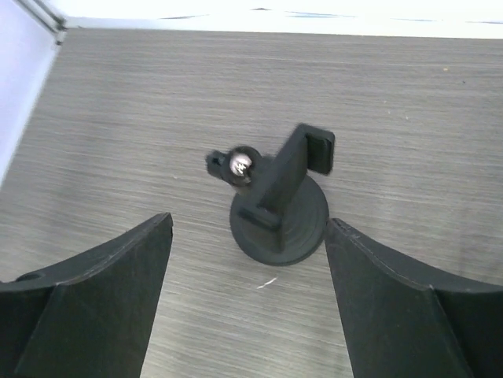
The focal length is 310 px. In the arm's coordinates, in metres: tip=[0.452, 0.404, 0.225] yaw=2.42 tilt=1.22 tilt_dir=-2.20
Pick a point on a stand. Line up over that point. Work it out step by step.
Stand: pixel (280, 206)
Where the gripper would land: (252, 230)
Error right in the image ≈ 0.012 m
Error up in the image ≈ 0.016 m
Image right, in the arm's axes = (cos(yaw), sin(yaw)) = (cos(2.42), sin(2.42)) = (-0.751, 0.661)
Image up, in the arm's axes = (-sin(yaw), cos(yaw)) = (-0.661, -0.751)
Move = error right × image right + error up × image up = 0.012 × (-0.751, 0.661) + 0.016 × (-0.661, -0.751) = (-0.020, -0.004) m
Goal = tip + move = (0.452, 0.404) + (-0.020, -0.004) = (0.432, 0.400) m
Distance to move = √((-0.020)² + (-0.004)²) = 0.02040 m
Lined up before moving (within 0.02 m)? 0.02040 ≥ 0.02, so no
